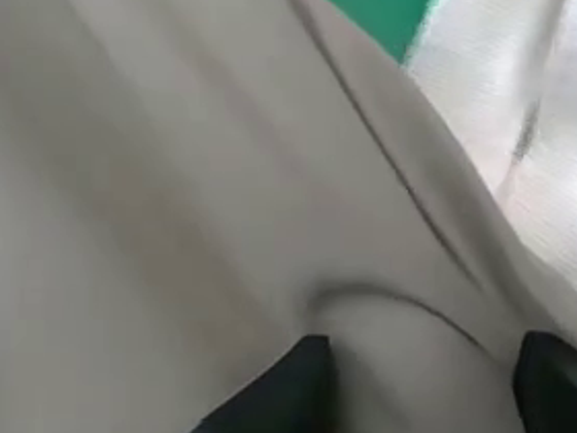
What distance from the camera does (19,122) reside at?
0.142m

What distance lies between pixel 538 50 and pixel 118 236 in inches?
3.33

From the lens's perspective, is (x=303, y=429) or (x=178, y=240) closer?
(x=303, y=429)

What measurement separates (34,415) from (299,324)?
5.4 cm

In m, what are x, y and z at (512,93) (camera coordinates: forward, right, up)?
(0.117, 0.040, 0.022)

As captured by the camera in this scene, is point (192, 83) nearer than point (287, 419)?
No

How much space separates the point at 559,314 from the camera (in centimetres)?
10.4

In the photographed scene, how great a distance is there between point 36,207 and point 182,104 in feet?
0.117

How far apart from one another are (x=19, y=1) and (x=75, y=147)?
1.36 inches

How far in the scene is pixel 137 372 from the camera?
12.5 cm

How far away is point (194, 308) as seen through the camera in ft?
0.405

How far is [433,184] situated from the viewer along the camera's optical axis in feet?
0.374

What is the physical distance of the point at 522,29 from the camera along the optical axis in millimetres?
118

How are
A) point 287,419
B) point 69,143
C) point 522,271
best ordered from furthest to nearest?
point 69,143, point 522,271, point 287,419

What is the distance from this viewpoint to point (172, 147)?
0.131m

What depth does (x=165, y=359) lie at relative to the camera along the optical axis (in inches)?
4.85

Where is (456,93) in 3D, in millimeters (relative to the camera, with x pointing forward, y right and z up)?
(119, 30, 22)

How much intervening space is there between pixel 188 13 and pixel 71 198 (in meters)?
0.042

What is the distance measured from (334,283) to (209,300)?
0.024 m

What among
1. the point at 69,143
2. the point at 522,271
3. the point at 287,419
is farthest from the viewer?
the point at 69,143

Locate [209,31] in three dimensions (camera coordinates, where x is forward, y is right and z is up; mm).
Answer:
(132, -14, 35)

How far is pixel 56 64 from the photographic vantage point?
0.142 metres

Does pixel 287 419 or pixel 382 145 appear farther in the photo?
pixel 382 145
